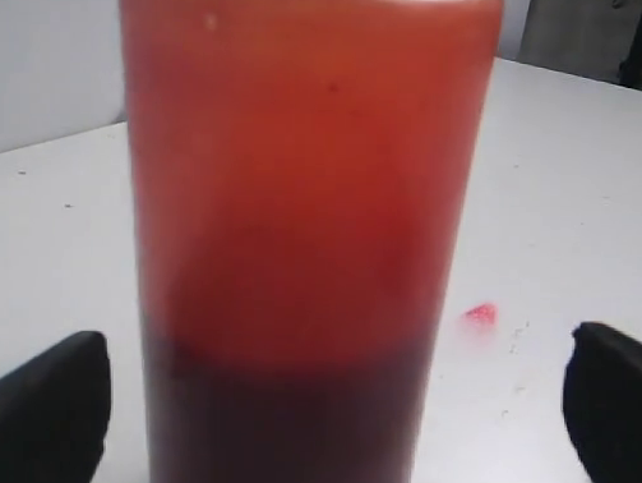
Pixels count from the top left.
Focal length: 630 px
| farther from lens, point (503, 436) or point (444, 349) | point (444, 349) |
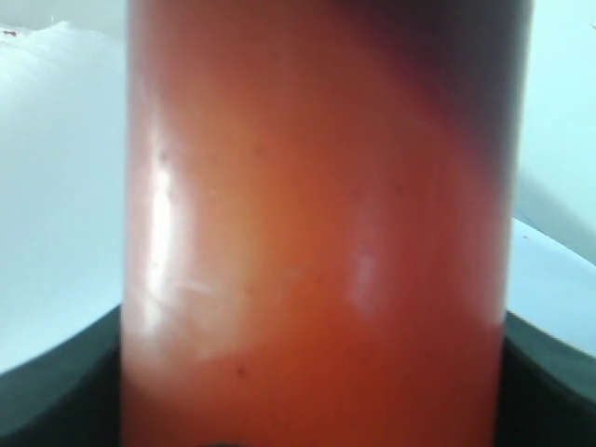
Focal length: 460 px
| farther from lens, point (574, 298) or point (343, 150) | point (574, 298) |
